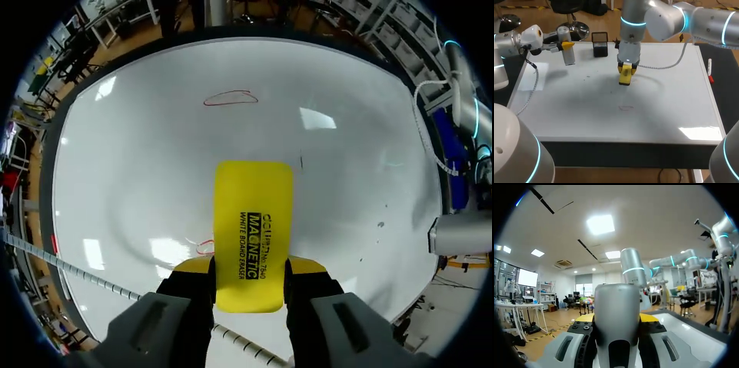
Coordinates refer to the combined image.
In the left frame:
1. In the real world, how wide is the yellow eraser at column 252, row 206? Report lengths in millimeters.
About 45 millimeters.
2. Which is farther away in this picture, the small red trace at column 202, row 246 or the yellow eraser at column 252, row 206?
The more distant is the small red trace.
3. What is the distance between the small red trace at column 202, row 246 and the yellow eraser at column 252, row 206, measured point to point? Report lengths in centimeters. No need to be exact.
About 9 centimeters apart.
